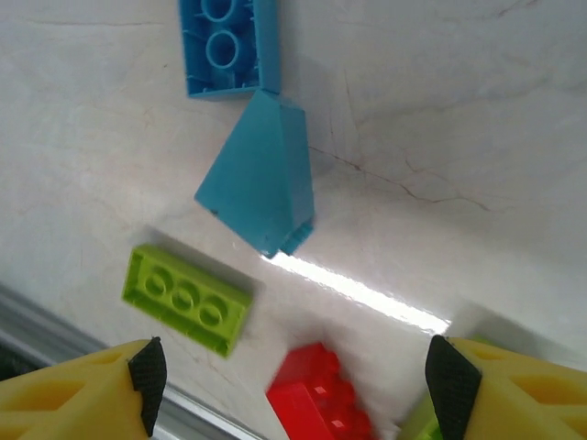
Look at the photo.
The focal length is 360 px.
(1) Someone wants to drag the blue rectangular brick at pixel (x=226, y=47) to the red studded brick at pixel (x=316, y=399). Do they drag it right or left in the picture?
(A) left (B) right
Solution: (B)
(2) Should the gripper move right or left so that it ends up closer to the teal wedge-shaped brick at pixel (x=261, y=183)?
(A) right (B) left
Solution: (B)
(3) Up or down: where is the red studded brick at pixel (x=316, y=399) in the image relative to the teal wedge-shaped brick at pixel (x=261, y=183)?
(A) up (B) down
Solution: (B)
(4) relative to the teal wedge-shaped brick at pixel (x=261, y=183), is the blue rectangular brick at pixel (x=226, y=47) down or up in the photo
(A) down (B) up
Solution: (B)
